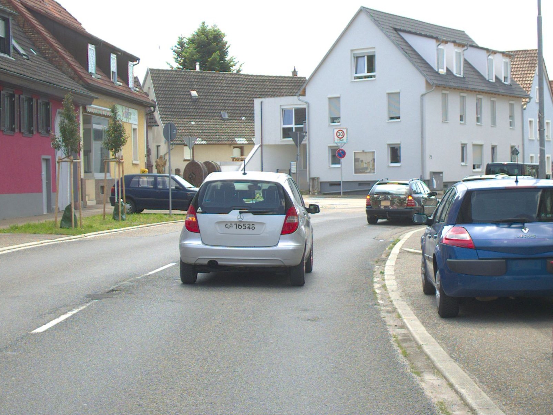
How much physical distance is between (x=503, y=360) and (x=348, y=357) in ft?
4.46

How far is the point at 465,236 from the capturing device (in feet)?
40.2

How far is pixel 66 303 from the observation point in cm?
1395

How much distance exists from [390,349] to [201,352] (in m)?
1.69

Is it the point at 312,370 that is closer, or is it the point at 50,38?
the point at 312,370

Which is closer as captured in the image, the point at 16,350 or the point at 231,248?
the point at 16,350

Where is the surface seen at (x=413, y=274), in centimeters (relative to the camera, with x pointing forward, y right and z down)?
(1838, 212, 103)

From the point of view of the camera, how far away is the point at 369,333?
459 inches

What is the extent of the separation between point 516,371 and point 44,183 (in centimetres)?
3208

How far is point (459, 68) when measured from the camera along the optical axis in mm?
73226

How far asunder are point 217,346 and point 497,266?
3075mm

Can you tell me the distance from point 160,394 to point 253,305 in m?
5.60

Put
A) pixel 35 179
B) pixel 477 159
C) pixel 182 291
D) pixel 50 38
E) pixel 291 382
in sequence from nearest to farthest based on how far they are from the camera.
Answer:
pixel 291 382 < pixel 182 291 < pixel 35 179 < pixel 50 38 < pixel 477 159

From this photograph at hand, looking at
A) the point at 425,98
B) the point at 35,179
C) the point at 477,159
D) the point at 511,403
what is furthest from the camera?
the point at 477,159

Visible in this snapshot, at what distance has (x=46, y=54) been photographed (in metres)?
44.7

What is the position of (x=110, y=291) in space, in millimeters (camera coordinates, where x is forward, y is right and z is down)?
(15544, -2183, 1095)

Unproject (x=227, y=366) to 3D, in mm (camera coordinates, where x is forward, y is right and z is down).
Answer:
(9655, -401, 1290)

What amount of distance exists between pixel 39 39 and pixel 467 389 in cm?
3957

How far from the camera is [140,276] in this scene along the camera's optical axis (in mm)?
17792

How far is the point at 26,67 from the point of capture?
3644 cm

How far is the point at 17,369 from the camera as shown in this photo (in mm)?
9308

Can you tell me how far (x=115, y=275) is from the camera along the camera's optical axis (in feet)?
58.1

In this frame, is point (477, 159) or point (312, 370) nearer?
point (312, 370)
